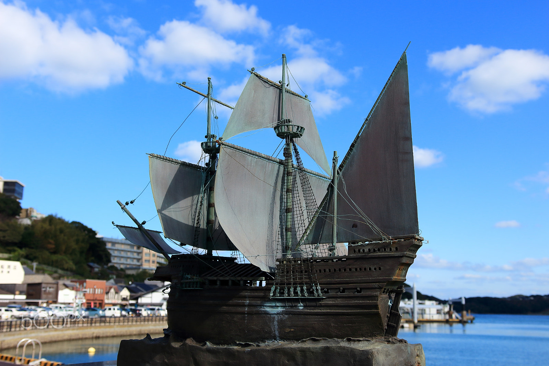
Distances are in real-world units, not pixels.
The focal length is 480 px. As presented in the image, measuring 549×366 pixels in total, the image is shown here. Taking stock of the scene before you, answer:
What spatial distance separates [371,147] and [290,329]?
26.8 ft

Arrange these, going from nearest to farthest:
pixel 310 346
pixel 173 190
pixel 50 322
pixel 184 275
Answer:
1. pixel 310 346
2. pixel 184 275
3. pixel 173 190
4. pixel 50 322

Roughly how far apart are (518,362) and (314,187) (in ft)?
114

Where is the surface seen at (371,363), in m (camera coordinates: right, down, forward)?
(3.16, 5.87, 15.57)

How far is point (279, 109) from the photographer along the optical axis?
24109 mm

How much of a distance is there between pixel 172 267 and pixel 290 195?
692 cm

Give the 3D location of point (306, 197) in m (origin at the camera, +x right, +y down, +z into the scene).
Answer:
(1.67, 0.74, 24.94)

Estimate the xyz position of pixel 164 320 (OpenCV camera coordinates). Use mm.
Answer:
(-13803, 17248, 60188)

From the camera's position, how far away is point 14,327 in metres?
40.2

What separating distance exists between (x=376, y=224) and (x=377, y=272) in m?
2.44

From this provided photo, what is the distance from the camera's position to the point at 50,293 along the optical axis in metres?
63.3

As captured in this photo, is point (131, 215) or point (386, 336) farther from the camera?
point (131, 215)

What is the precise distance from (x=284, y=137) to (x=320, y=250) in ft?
20.1

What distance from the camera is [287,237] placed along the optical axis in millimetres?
21672

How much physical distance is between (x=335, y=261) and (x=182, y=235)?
1056 centimetres

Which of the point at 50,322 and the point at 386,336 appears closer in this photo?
the point at 386,336

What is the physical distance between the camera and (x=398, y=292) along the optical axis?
64.0 ft

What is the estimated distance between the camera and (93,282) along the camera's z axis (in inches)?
2734

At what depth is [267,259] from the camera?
2073 centimetres

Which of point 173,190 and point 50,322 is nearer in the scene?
point 173,190

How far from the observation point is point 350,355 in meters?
16.0

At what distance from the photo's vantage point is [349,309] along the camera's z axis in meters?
17.5

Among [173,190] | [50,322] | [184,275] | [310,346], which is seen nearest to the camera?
[310,346]
